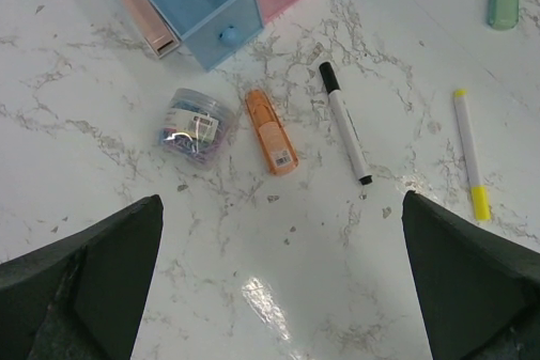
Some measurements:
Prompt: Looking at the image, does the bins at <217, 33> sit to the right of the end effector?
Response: No

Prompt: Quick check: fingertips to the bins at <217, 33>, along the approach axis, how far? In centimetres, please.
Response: 23.6 cm

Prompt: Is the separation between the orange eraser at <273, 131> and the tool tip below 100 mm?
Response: No

